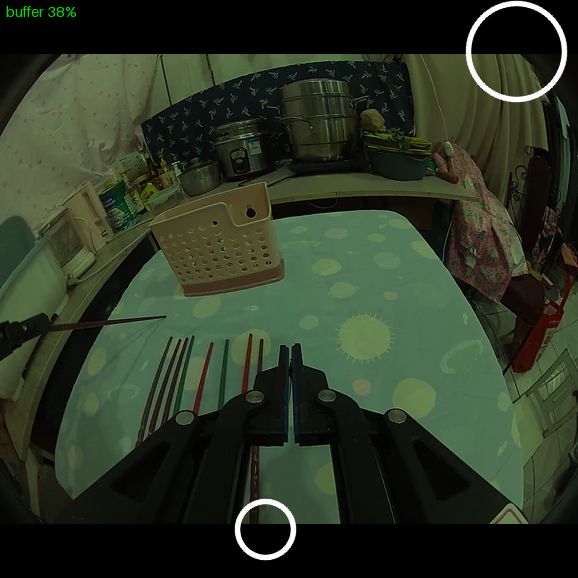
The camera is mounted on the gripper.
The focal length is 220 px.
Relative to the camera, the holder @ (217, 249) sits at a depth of 313 millimetres.
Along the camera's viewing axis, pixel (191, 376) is 252 millimetres out.
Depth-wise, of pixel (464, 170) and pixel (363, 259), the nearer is pixel (363, 259).
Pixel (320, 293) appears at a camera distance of 320 millimetres.
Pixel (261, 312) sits 312 millimetres from the camera.
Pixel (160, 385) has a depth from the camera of 247 millimetres.
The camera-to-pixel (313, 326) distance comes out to 279 millimetres.
